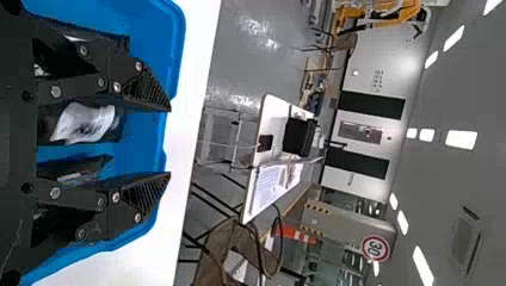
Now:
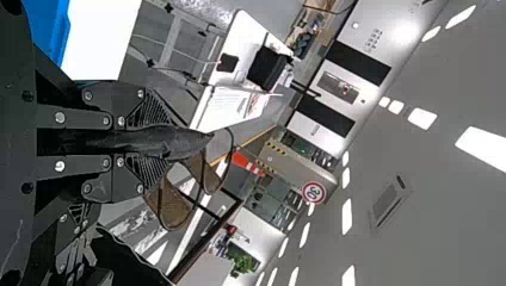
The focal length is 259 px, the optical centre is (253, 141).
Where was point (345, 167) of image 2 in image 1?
[397, 211]
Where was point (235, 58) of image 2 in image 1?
[270, 136]
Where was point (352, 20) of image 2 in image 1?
[351, 70]
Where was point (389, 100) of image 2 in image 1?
[416, 130]
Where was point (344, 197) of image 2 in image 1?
[410, 245]
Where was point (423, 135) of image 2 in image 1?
[471, 156]
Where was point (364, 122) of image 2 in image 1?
[399, 158]
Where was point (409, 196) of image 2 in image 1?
[491, 228]
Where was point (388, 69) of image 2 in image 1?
[402, 102]
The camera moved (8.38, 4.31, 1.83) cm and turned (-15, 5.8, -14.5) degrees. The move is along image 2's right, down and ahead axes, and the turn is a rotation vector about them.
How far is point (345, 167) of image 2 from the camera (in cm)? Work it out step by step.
Same point in image 1: (397, 211)
Lens distortion: small
With the camera's turn undone = (397, 211) rotated by (15, -5.8, 14.5) degrees = (347, 168)
Parallax in x = 347 - 345 = 2 px, too small to triangulate
Depth by eye ≈ 781.3 cm
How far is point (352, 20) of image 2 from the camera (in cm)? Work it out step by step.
Same point in image 1: (351, 70)
Lens distortion: small
With the camera's turn undone = (351, 70) rotated by (15, -5.8, 14.5) degrees = (354, 21)
Parallax in x = 354 - 352 = 2 px, too small to triangulate
Depth by eye ≈ 819.8 cm
